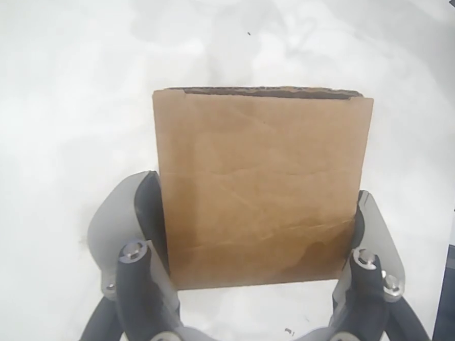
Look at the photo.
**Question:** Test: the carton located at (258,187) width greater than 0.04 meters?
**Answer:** yes

